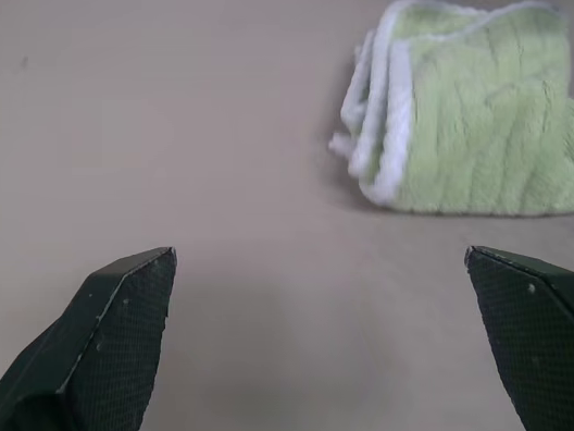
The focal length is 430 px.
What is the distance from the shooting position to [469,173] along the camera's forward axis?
0.196 metres

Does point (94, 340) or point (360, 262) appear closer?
point (94, 340)

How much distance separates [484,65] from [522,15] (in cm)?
4.6

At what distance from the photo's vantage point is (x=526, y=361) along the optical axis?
0.079 metres

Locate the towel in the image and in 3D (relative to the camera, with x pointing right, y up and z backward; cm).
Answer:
(476, 110), at (8.4, 4.7, -19.1)

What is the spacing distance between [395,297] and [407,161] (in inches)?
2.36

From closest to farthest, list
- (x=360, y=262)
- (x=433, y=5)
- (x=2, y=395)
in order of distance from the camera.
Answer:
1. (x=2, y=395)
2. (x=360, y=262)
3. (x=433, y=5)

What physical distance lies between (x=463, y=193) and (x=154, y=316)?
15.9cm

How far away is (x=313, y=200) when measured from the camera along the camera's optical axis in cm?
22.1

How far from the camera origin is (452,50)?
8.50 inches

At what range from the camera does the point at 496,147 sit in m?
0.194

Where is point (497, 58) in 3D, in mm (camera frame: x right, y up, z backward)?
(103, 77, -211)

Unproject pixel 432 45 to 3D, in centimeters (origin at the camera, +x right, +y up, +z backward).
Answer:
(7.6, 9.0, -22.7)

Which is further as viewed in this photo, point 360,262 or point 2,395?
point 360,262

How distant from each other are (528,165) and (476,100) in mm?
38

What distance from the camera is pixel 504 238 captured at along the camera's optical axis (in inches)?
7.74

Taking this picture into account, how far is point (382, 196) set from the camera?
197 millimetres

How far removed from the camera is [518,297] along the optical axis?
0.082 metres
